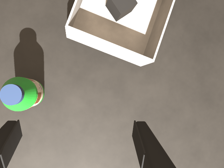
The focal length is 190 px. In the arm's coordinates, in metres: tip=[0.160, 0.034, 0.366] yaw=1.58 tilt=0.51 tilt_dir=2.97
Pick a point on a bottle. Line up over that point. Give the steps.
Bottle: at (21, 93)
Spot straight below the gripper: (74, 101)
Gap right in the image: about -0.076 m
Gap up in the image: about 0.019 m
Image right, in the arm's axes = (cos(yaw), sin(yaw)) = (cos(1.58), sin(1.58)) = (-0.009, 1.000)
Image up, in the arm's axes = (-sin(yaw), cos(yaw)) = (-1.000, -0.009)
Move = gap right * image right + gap up * image up = -0.076 * (-0.009, 1.000) + 0.019 * (-1.000, -0.009) = (-0.018, -0.076) m
Target = tip + move = (0.160, 0.034) + (-0.018, -0.076) = (0.142, -0.042) m
Distance to move = sqrt((-0.018)^2 + (-0.076)^2) = 0.078 m
Lined up to begin with (within 0.02 m)? 0.078 >= 0.02, so no
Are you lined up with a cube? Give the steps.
Cube: at (120, 8)
Spot straight below the gripper: (74, 101)
Gap right in the image: about 0.086 m
Gap up in the image: about 0.185 m
Image right, in the arm's axes = (cos(yaw), sin(yaw)) = (cos(1.58), sin(1.58)) = (-0.009, 1.000)
Image up, in the arm's axes = (-sin(yaw), cos(yaw)) = (-1.000, -0.009)
Move = gap right * image right + gap up * image up = 0.086 * (-0.009, 1.000) + 0.185 * (-1.000, -0.009) = (-0.186, 0.084) m
Target = tip + move = (0.160, 0.034) + (-0.186, 0.084) = (-0.026, 0.118) m
Distance to move = sqrt((-0.186)^2 + 0.084^2) = 0.204 m
Lined up (within 0.02 m)? 0.204 >= 0.02, so no
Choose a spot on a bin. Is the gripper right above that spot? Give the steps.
Bin: at (122, 32)
Spot straight below the gripper: (74, 101)
Gap right in the image: about 0.101 m
Gap up in the image: about 0.150 m
Image right, in the arm's axes = (cos(yaw), sin(yaw)) = (cos(1.58), sin(1.58)) = (-0.009, 1.000)
Image up, in the arm's axes = (-sin(yaw), cos(yaw)) = (-1.000, -0.009)
Move = gap right * image right + gap up * image up = 0.101 * (-0.009, 1.000) + 0.150 * (-1.000, -0.009) = (-0.151, 0.100) m
Target = tip + move = (0.160, 0.034) + (-0.151, 0.100) = (0.009, 0.134) m
Distance to move = sqrt((-0.151)^2 + 0.100^2) = 0.181 m
Lined up (within 0.02 m)? 0.181 >= 0.02, so no
